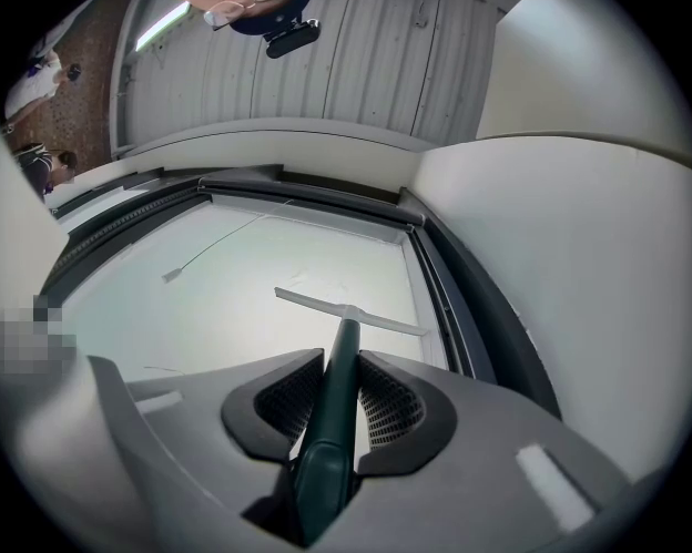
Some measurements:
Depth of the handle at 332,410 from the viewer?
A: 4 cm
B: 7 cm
B
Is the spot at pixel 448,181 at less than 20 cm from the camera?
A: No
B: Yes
A
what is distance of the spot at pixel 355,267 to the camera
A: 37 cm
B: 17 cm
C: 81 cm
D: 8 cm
A
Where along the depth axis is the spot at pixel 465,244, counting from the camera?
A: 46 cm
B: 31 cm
B
